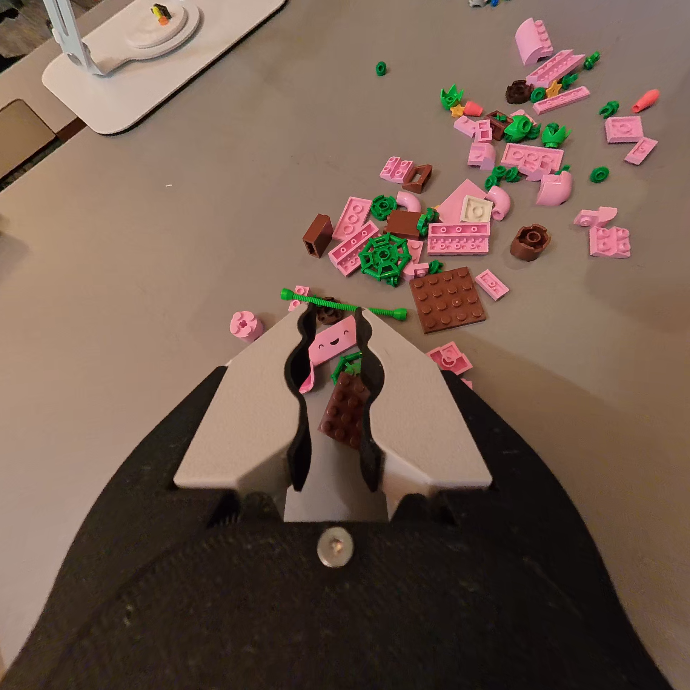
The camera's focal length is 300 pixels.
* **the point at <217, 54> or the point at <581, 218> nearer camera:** The point at <581, 218>.
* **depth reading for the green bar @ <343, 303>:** 16 cm.
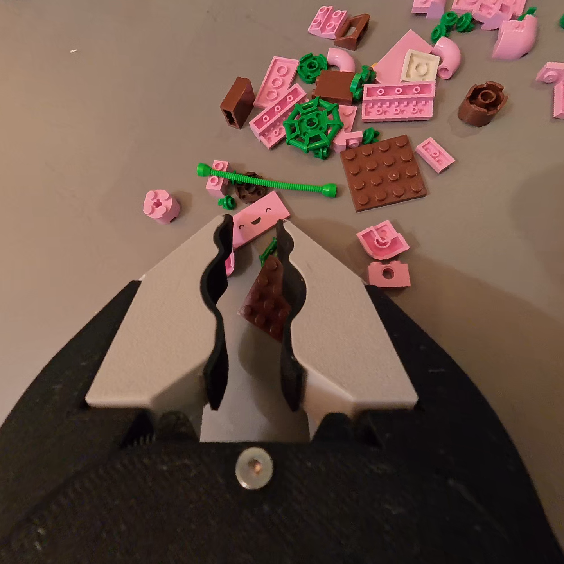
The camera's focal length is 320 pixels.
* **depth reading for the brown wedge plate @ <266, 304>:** 14 cm.
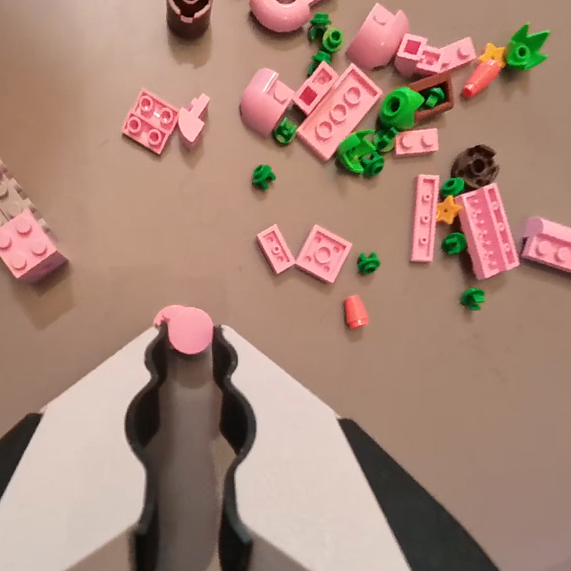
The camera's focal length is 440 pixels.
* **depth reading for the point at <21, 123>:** 16 cm.
